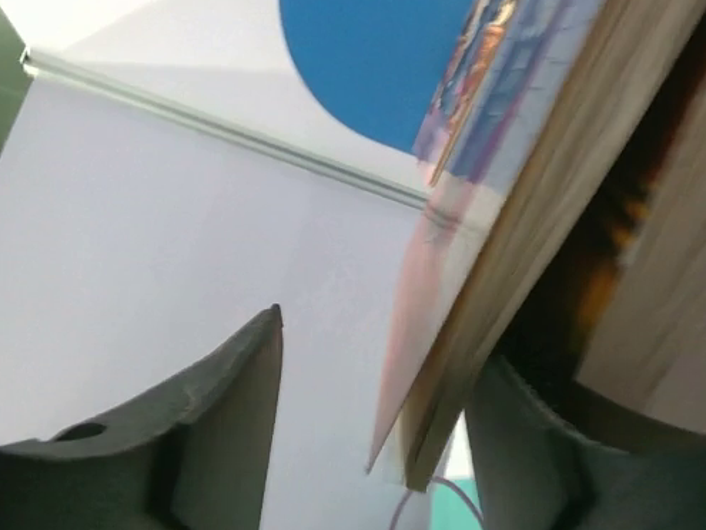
1. I'm wondering how far the spot at pixel (104,443) is from the spot at pixel (169,505). (Unit: mm)
11 millimeters
2. Which of these is closer to the viewer: the spot at pixel (104,443) or the spot at pixel (123,67)?
The spot at pixel (104,443), by the look of it.
3. Estimate the camera's range to the spot at pixel (525,505). (Unit: mm)
About 80 millimeters from the camera.
4. Let me check the distance from the spot at pixel (525,505) to the spot at pixel (390,173). (Unit: mm)
My estimate is 1007 millimeters.
5. Is the spot at pixel (169,505) further away from the camera than the spot at pixel (695,247)?
nope
6. Depth-wise, which is further back, the spot at pixel (390,173) or the spot at pixel (327,87)?
The spot at pixel (390,173) lies farther out.
7. What's the as-the-crow-flies distance from the spot at pixel (695,247) to the spot at pixel (123,67) (mm)?
Just about 986 millimeters.
